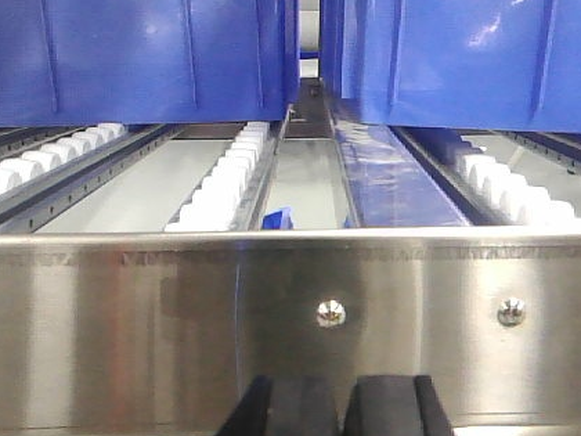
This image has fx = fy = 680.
Give me the range from the camera to point x=53, y=6. 0.664 m.
What is the distance between the camera and point x=233, y=291? 0.215 m.
Measure point x=53, y=6 to point x=31, y=431, straight line. 0.538 m.
For this image, determine the depth of point x=31, y=431. 0.219 m.
At what distance from the camera does point x=388, y=361 appear? 0.217 m.
Is point x=109, y=418 less than 0.4 m out from the lens? Reply YES or NO. YES.
